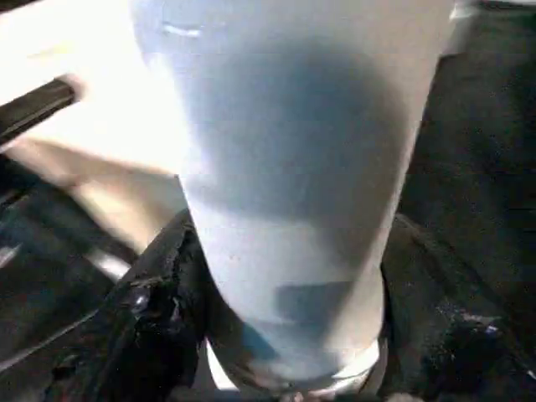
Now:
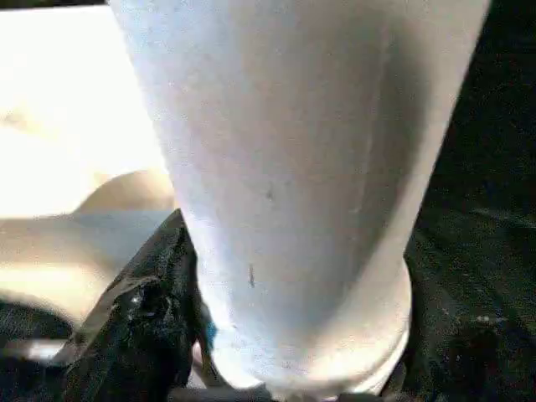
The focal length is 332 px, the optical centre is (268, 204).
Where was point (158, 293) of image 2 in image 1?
on the gripper
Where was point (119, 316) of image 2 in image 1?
on the gripper
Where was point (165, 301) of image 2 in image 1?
on the gripper
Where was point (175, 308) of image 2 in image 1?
on the gripper
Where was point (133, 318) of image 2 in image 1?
on the gripper
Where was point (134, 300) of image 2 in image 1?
on the gripper
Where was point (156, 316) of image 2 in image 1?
on the gripper
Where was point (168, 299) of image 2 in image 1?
on the gripper
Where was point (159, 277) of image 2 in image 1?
on the gripper
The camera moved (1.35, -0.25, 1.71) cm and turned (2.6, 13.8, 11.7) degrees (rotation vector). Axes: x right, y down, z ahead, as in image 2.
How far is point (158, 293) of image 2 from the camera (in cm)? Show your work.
Same point in image 1: it moves with the camera, so can't triangulate
Depth: about 6.8 cm
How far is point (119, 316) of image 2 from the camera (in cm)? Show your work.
Same point in image 1: it moves with the camera, so can't triangulate
Depth: about 6.2 cm
